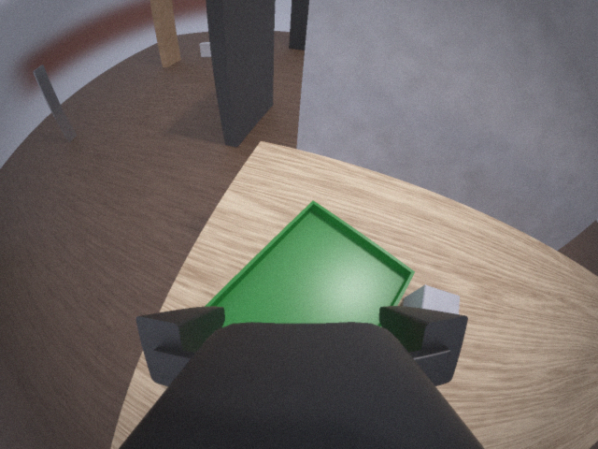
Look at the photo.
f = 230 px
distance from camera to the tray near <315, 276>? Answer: I'd say 25.3 cm.
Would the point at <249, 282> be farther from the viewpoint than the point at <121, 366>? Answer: No.
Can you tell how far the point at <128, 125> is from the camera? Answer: About 142.8 cm from the camera.
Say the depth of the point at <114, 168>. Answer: I'd say 116.0 cm.
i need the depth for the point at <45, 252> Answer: The depth is 79.4 cm.
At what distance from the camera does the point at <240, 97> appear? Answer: Roughly 108.9 cm from the viewpoint.
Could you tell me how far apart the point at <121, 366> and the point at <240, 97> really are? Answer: ~138.7 cm
